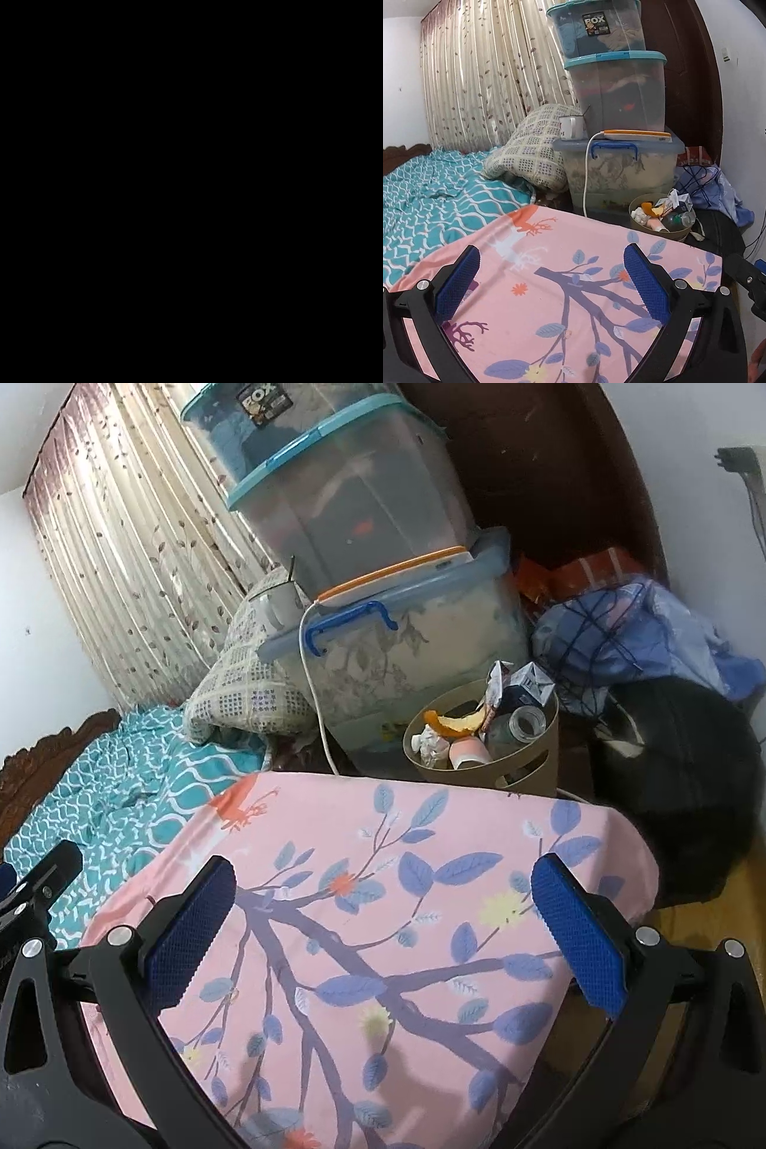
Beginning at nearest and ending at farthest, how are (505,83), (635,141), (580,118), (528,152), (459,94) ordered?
(635,141) → (580,118) → (528,152) → (505,83) → (459,94)

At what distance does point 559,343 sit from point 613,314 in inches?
3.79

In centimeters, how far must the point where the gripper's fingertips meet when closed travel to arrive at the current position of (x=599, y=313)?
20.3

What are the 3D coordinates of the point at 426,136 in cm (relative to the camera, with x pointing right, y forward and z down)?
(-190.2, 169.4, -75.6)

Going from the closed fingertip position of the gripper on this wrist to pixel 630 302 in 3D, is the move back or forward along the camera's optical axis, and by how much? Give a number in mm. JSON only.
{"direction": "forward", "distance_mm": 125}

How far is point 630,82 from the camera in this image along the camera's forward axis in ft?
1.65

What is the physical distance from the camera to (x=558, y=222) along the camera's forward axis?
0.51 meters

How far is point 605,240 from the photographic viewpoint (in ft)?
1.35

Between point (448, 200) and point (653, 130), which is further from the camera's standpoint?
point (448, 200)

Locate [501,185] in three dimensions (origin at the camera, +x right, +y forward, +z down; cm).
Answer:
(-32.7, 76.7, -2.9)

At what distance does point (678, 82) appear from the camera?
3.519 ft

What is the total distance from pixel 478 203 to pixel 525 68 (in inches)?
42.88

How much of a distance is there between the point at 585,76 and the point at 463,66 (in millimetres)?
1518

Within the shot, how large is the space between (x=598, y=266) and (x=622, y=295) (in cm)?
8.5

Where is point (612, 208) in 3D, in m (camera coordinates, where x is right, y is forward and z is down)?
(0.147, 0.683, 0.064)

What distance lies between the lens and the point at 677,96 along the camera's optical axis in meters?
1.13

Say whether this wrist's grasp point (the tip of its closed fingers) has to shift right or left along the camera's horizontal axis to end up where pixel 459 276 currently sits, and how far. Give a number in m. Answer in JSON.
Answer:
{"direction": "left", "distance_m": 0.045}

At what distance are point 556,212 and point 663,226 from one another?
0.33m

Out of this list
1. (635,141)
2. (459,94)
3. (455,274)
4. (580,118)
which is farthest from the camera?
(459,94)

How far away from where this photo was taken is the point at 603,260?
1.158 ft

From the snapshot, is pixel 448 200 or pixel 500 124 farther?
pixel 500 124

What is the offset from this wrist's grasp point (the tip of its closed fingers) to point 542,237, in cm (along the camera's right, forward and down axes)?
(-6.7, 32.6, 8.1)

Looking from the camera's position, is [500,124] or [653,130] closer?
[653,130]

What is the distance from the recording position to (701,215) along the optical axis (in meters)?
0.70

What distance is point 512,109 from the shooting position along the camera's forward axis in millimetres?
1304

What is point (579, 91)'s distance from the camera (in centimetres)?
57.1

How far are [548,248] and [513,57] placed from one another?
1417 millimetres
